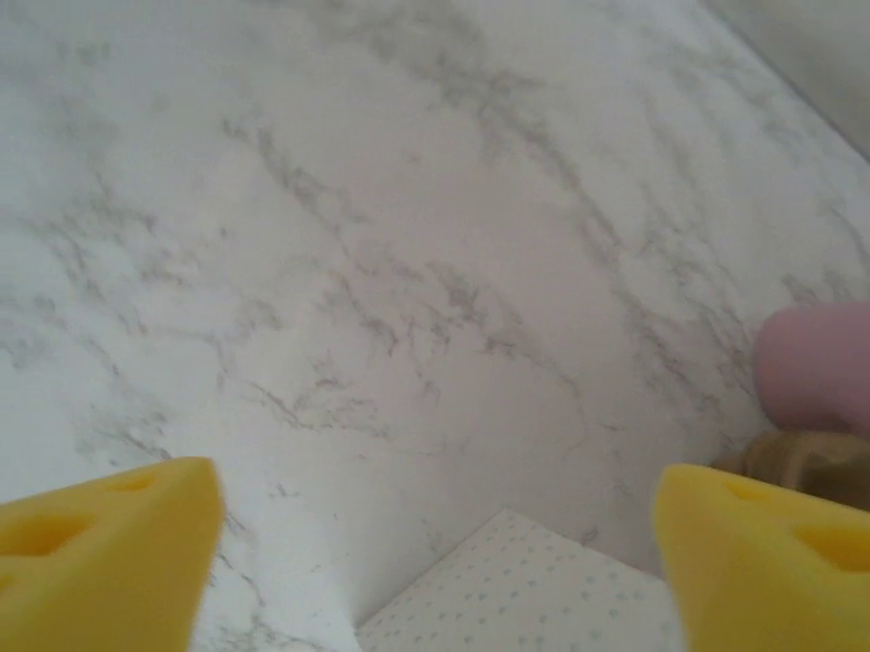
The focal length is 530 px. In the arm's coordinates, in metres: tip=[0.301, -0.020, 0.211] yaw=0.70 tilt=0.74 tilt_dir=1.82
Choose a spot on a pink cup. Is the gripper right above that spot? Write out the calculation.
Pink cup: pixel (810, 349)
Where the gripper would land: (295, 429)
Error right in the picture ≈ 0.350 m
Error up in the picture ≈ 0.057 m
Picture right, in the arm's axes = (cos(yaw), sin(yaw)) = (cos(0.70), sin(0.70)) = (0.765, 0.644)
Picture up, in the arm's axes = (-sin(yaw), cos(yaw)) = (-0.644, 0.765)
Move = error right × picture right + error up × picture up = 0.350 × (0.765, 0.644) + 0.057 × (-0.644, 0.765) = (0.231, 0.269) m
Target = tip + move = (0.301, -0.020) + (0.231, 0.269) = (0.532, 0.249) m
Length of the move = √(0.231² + 0.269²) = 0.355 m
Lined up (within 0.02 m)? 0.355 ≥ 0.02, so no
